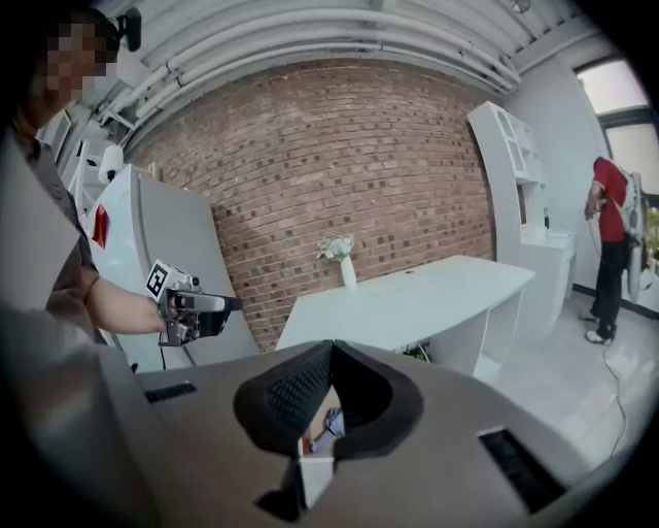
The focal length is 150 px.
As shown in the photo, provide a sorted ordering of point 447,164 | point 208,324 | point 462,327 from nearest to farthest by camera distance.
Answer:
point 208,324
point 462,327
point 447,164

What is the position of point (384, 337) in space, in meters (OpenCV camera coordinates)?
(0.169, 0.232, 0.457)

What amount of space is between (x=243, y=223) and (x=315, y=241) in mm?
477

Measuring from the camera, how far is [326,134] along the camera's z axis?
0.827 m

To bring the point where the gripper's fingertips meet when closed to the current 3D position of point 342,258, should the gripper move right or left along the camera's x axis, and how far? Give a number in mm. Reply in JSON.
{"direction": "right", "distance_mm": 65}

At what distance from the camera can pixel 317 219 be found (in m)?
0.921

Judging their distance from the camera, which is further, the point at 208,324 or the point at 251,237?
the point at 251,237

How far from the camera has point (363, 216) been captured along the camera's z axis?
0.940 metres

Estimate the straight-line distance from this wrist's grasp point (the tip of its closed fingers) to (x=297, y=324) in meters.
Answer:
0.615

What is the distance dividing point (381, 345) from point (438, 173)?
1.218m

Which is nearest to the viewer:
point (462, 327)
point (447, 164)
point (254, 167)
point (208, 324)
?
point (208, 324)

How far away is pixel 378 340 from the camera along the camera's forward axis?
1.478 ft

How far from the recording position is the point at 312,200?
89.9cm

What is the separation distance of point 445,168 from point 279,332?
174.0 centimetres

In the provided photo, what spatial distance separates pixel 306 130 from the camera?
811 millimetres

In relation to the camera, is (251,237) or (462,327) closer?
(462,327)

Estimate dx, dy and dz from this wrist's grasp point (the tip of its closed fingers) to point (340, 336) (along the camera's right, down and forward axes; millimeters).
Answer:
(37, 199, 411)

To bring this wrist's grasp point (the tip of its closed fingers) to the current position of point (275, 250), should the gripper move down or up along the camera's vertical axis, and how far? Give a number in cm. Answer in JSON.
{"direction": "up", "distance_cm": 14.7}

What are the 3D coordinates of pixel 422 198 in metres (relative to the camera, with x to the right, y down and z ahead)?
(0.632, -0.463, 0.944)

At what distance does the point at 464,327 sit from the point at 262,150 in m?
1.558

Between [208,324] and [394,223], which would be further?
[394,223]

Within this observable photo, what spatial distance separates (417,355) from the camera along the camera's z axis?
39.97 inches

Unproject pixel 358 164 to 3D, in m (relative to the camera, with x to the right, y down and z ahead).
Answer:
(0.172, -0.638, 0.879)

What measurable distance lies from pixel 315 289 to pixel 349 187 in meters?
0.682

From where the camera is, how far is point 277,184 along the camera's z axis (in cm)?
86.3

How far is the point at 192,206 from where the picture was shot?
0.616 m

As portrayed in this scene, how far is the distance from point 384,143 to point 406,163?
0.198m
